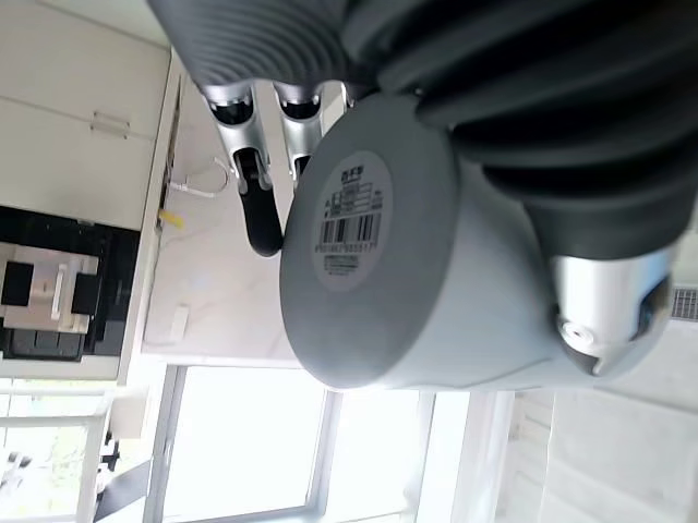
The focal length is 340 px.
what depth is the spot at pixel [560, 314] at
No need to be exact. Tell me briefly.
Relative to the camera, the spot at pixel [560, 314] sits at a depth of 77 mm.

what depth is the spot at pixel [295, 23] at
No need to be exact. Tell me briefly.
Relative to the camera, the spot at pixel [295, 23] sits at a depth of 60 mm.

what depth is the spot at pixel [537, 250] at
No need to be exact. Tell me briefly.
Relative to the camera, the spot at pixel [537, 250] sits at a depth of 73 mm.

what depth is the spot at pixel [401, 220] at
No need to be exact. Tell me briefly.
Relative to the camera, the spot at pixel [401, 220] sits at a depth of 74 mm.

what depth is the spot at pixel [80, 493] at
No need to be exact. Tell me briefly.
Relative to the camera, the spot at pixel [80, 493] sits at a depth of 1324 mm.

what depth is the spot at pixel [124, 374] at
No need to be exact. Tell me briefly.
Relative to the camera, the spot at pixel [124, 374] sits at a depth of 1414 mm.

